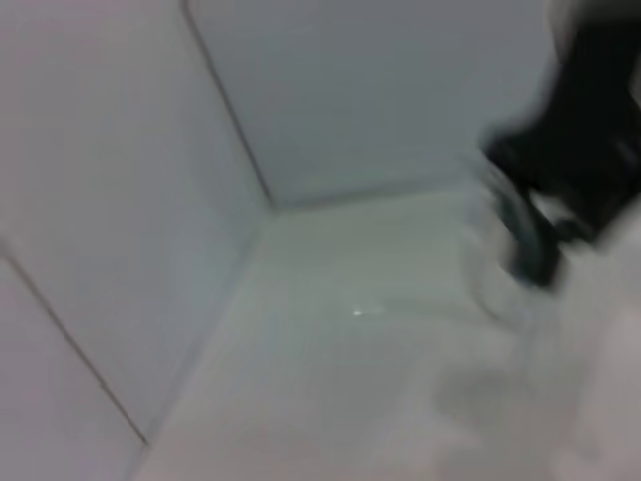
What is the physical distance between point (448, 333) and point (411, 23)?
327 millimetres

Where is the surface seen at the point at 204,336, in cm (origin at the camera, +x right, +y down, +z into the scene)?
(-11.9, 10.1, 66.6)

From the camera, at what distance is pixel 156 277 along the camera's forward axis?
597mm

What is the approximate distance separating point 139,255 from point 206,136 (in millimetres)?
185

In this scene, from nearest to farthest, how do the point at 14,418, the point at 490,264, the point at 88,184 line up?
the point at 14,418, the point at 88,184, the point at 490,264

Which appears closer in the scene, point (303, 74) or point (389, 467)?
point (389, 467)

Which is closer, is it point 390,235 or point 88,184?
point 88,184

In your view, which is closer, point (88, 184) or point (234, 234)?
point (88, 184)

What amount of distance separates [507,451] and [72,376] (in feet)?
1.117

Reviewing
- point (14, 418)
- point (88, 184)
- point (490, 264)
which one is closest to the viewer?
point (14, 418)

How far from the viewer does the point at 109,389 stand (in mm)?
528

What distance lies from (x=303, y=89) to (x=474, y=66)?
19.3 centimetres

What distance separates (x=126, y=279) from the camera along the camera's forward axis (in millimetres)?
557

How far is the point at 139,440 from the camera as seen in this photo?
0.561m

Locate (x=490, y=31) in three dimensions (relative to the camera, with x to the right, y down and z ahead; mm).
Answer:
(183, -220, 637)

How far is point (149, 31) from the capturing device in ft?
2.048

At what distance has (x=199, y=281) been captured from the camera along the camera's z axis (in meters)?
0.663

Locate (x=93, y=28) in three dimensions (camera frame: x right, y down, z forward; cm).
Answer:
(-19.7, -19.3, 55.3)

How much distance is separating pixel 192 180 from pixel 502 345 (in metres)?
0.359

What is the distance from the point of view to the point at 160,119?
0.625 meters

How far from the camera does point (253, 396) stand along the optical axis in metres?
0.584

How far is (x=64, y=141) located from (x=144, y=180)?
0.319 feet

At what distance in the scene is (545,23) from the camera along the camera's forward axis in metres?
0.627
